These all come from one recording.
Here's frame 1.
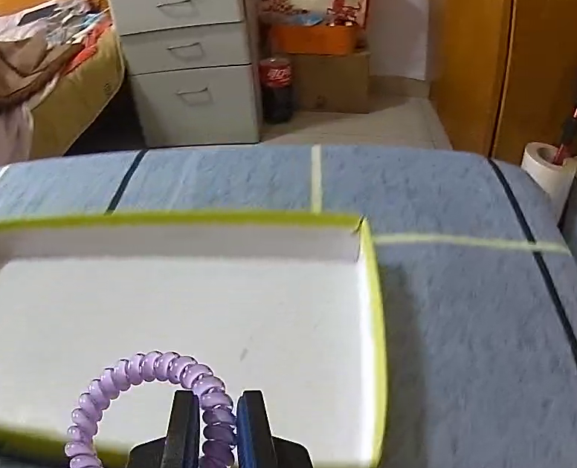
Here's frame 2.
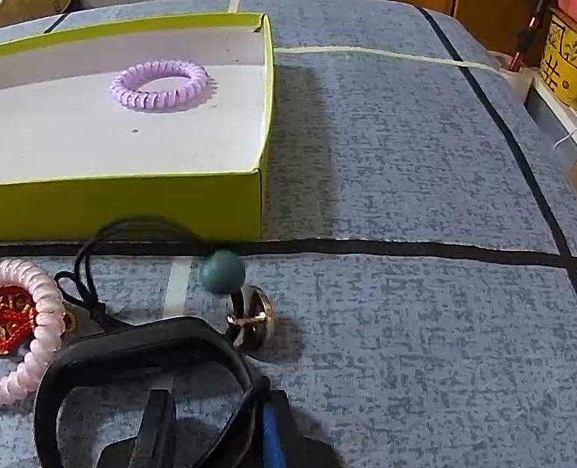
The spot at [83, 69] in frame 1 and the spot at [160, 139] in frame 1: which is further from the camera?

spot at [160, 139] in frame 1

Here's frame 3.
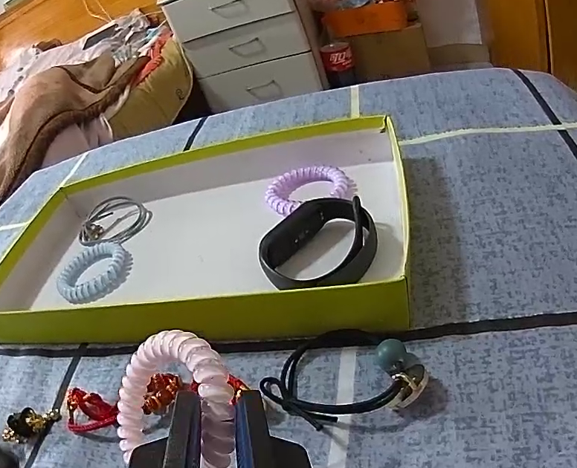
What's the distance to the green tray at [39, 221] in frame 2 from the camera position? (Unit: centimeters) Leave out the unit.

15.1

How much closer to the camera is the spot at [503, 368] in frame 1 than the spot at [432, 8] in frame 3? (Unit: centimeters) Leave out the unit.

133.9

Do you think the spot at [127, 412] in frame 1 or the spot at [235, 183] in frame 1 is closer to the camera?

spot at [127, 412] in frame 1

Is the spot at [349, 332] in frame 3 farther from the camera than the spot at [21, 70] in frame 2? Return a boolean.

False

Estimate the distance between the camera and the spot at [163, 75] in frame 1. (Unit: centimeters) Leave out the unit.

129.0

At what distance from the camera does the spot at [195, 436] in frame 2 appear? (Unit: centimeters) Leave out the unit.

11.7

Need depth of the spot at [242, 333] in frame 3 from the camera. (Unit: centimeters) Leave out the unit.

20.9

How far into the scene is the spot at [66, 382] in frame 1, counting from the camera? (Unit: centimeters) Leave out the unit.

21.1

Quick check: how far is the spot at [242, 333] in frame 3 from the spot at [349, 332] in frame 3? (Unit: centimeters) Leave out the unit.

5.0

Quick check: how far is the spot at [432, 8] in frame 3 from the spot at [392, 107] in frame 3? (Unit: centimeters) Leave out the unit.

150.4

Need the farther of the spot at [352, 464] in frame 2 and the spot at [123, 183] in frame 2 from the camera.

spot at [123, 183] in frame 2

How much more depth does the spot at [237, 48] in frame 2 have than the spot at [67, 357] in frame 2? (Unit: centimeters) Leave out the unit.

14.0

